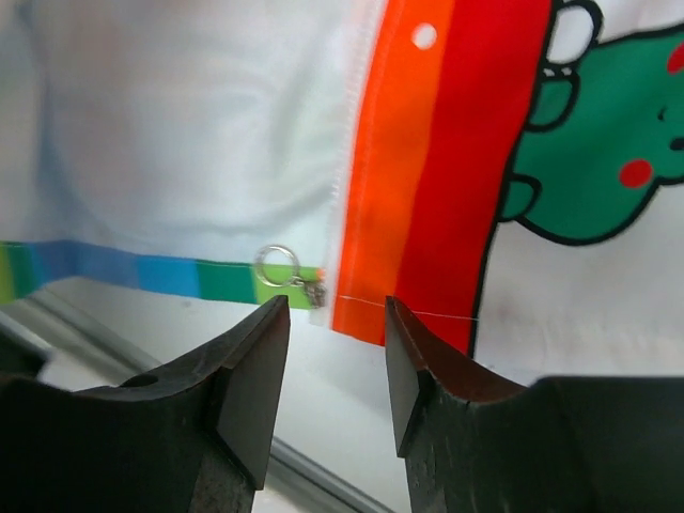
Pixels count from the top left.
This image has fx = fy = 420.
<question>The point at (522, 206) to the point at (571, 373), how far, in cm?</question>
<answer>8.2 cm</answer>
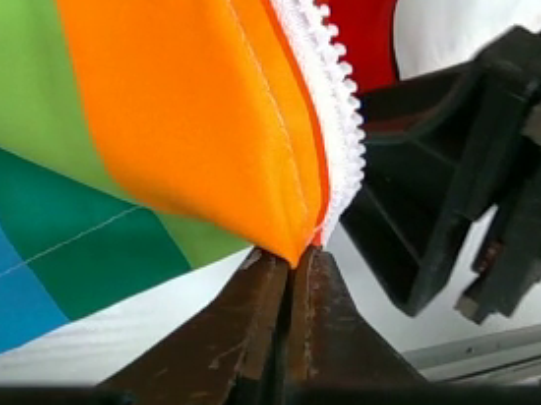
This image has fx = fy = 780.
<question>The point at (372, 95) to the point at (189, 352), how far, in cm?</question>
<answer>22.2 cm</answer>
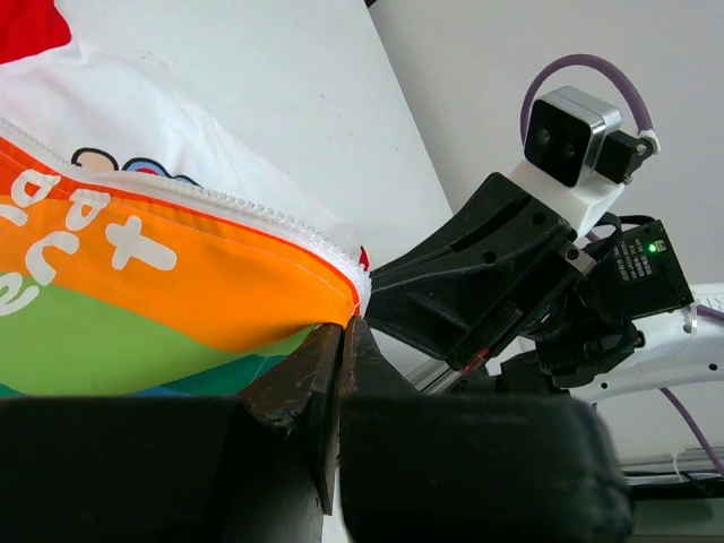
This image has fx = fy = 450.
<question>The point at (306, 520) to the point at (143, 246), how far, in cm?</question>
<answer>10.5 cm</answer>
